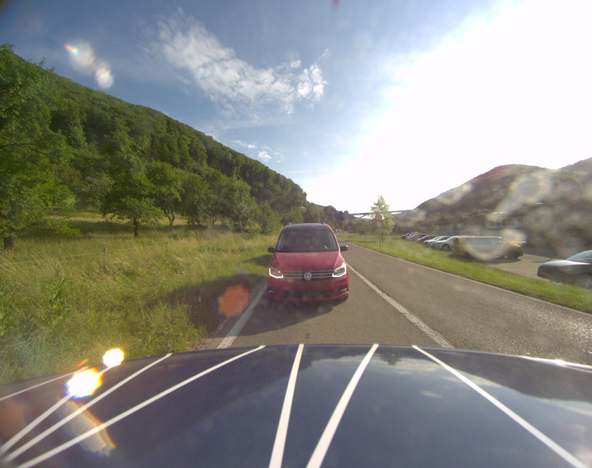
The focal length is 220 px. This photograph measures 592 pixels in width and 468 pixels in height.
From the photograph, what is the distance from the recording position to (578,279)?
30.9 feet

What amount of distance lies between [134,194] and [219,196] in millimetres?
10047

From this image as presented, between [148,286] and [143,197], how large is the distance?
1720 cm

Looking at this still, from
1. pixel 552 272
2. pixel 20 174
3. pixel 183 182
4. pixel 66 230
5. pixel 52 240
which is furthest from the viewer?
pixel 183 182

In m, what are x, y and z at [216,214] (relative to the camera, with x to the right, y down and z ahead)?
(-9.95, -2.47, 27.94)

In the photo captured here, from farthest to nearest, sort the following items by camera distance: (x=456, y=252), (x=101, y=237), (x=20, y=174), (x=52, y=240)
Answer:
1. (x=456, y=252)
2. (x=101, y=237)
3. (x=52, y=240)
4. (x=20, y=174)

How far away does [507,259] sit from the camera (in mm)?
18262

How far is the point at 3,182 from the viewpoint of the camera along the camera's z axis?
27.6 feet

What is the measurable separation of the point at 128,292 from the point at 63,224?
11.4 metres

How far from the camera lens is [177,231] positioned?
2324 cm

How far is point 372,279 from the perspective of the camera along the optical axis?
24.4 ft

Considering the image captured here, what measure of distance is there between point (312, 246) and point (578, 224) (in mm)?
28486

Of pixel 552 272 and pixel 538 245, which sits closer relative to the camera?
pixel 552 272

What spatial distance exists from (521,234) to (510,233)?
8.72ft

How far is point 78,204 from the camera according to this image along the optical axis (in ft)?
103

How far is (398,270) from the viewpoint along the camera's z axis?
879cm

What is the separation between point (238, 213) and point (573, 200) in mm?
36501

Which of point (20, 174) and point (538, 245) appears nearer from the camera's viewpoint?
point (20, 174)

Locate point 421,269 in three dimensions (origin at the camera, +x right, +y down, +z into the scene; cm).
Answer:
(521, 148, 896)

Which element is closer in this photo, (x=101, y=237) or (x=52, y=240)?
(x=52, y=240)

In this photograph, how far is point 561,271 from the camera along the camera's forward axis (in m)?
9.53

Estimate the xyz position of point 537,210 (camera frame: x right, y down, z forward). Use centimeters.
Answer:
(3204, -310, 2833)

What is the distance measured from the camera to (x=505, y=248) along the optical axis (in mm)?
17880
